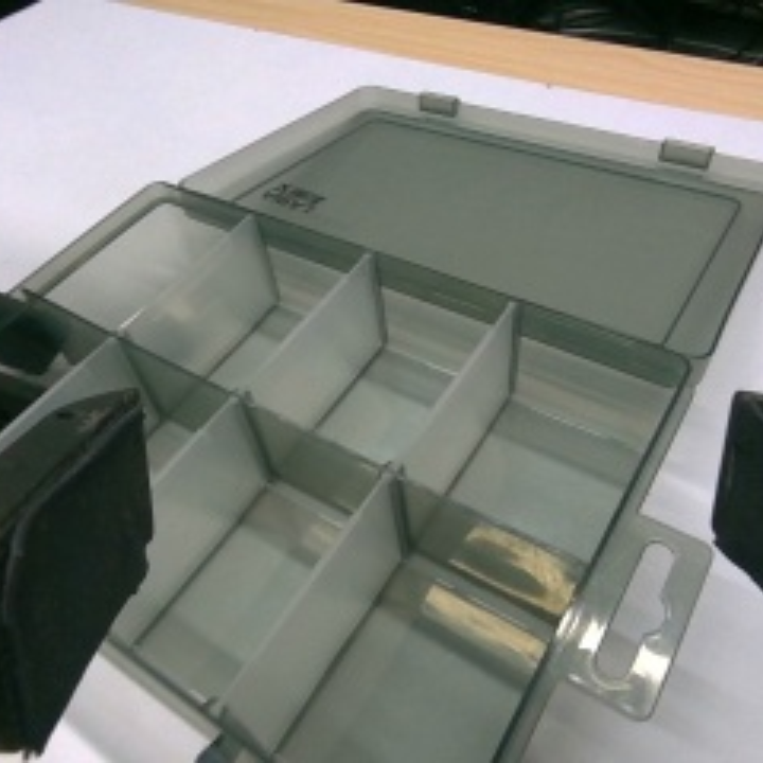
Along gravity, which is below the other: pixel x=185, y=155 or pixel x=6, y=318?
pixel x=185, y=155
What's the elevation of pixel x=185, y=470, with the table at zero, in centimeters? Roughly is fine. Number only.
4
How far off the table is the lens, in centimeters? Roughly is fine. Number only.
18
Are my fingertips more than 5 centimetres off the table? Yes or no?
Yes
